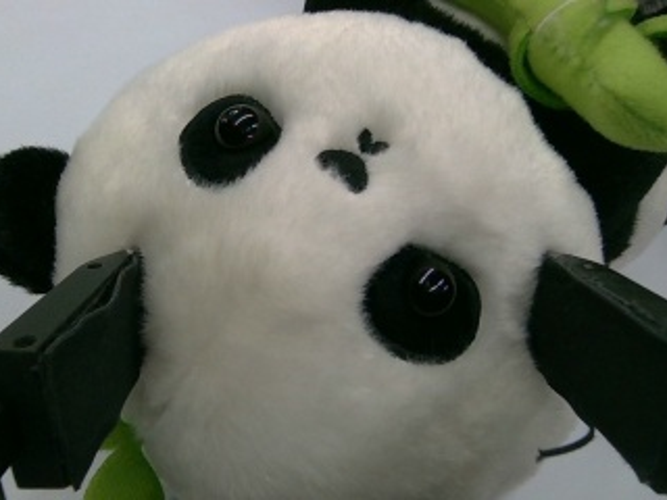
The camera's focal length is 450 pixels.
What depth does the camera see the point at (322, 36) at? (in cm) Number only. 9.1
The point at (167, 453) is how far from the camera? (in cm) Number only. 8.2
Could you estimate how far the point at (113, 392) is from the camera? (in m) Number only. 0.073
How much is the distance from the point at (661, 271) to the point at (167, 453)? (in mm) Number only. 262
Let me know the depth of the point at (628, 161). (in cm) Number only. 11.7
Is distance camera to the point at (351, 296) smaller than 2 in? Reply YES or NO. NO
